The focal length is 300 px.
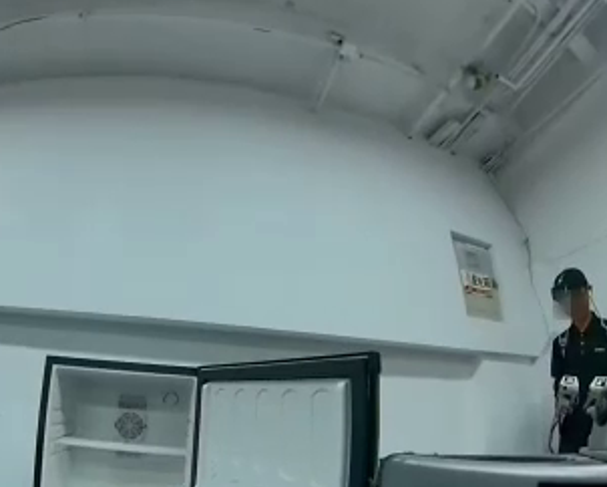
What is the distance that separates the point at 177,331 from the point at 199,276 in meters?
0.26

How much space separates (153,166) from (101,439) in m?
1.31

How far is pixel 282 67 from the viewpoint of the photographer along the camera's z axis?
1946 millimetres

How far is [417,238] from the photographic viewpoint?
1937 millimetres

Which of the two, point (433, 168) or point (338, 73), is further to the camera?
point (433, 168)

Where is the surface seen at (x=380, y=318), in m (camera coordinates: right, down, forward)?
(0.395, 0.357, 1.558)

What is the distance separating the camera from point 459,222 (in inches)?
87.20

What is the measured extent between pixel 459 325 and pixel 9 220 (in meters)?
2.47

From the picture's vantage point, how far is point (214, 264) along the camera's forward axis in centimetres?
132.4

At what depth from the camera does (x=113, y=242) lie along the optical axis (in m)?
1.19

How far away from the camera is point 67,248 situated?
1086 millimetres

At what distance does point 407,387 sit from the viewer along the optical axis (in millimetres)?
1573

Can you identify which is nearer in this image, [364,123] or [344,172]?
[344,172]

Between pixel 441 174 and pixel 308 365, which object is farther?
pixel 441 174

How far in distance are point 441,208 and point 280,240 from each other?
1.25m

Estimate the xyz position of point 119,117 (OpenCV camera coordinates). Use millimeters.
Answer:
(-966, -785, 1552)

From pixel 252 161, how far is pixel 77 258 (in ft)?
3.40

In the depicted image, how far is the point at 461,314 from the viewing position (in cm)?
183.5

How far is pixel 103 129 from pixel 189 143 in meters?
0.49

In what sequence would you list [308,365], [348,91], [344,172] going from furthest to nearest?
[348,91] → [344,172] → [308,365]

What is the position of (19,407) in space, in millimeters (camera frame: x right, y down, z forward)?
(-1164, 637, 761)

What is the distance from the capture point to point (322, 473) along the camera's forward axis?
14.59 inches

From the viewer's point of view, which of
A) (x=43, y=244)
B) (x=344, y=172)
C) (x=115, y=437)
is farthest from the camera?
(x=344, y=172)
